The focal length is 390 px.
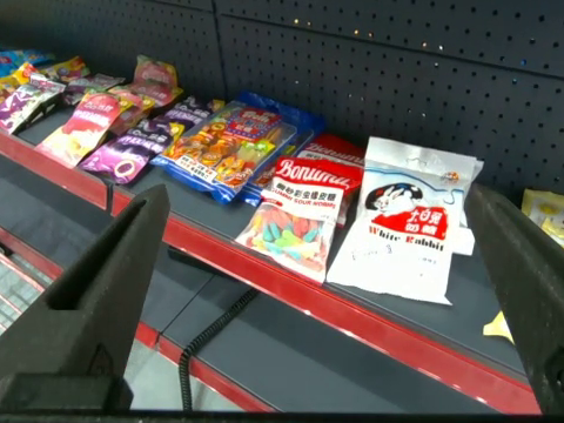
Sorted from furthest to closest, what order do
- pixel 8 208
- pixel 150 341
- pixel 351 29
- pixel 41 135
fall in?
pixel 8 208 > pixel 150 341 > pixel 41 135 > pixel 351 29

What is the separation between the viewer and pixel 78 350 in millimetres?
70

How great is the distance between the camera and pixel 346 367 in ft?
2.601

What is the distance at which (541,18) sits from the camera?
16.98 inches

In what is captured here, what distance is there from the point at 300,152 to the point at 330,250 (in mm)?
213

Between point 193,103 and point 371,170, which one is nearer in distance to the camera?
point 371,170

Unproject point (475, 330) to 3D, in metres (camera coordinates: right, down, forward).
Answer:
(0.207, 0.128, 0.408)

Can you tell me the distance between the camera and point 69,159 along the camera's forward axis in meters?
0.647

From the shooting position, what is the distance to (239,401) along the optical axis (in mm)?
781

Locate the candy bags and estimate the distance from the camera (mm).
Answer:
[300,206], 501 mm

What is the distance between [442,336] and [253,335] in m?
0.519

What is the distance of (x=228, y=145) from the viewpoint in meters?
0.602

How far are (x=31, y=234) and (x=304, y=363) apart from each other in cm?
83.5

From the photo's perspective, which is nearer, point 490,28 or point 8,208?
point 490,28

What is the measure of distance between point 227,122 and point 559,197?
510mm

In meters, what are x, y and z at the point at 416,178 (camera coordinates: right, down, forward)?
(0.177, -0.044, 0.504)

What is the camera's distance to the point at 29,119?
733 mm

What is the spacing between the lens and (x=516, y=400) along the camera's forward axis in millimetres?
382
